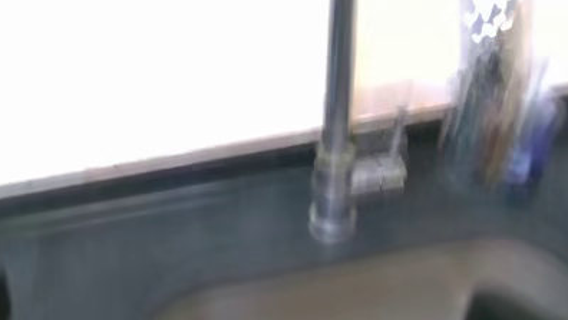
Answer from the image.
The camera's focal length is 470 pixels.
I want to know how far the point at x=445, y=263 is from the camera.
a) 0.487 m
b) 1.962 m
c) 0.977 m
a)
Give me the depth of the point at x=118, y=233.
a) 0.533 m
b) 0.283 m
a)
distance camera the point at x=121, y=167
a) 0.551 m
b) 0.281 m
a)
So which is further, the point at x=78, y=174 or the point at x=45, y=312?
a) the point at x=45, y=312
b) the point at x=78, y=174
b)
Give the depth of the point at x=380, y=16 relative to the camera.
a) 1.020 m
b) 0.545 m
b)
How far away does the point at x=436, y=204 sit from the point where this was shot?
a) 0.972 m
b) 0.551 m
b)
